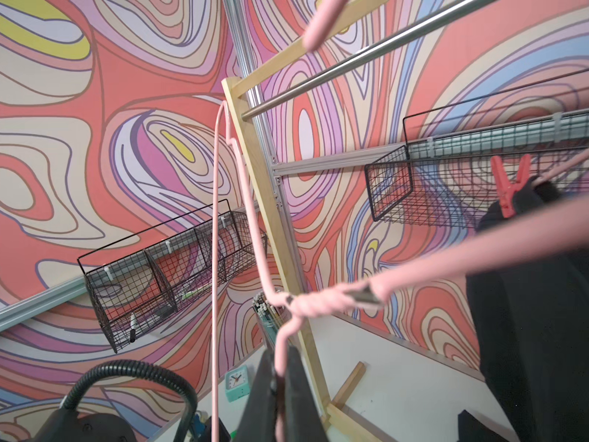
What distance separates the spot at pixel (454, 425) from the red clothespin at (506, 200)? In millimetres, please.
437 mm
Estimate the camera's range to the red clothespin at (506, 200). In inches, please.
9.2 in
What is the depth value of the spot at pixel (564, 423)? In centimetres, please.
16.3 cm
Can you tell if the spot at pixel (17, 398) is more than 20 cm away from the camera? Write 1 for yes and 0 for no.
1
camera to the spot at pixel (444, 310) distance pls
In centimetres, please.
57.5 cm
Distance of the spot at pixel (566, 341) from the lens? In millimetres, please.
159 mm
